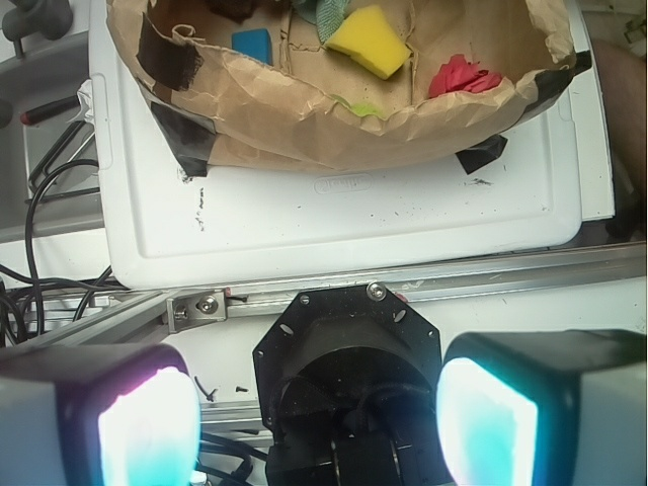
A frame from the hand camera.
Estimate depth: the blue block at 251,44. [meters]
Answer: 0.249
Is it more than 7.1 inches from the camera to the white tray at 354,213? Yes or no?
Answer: yes
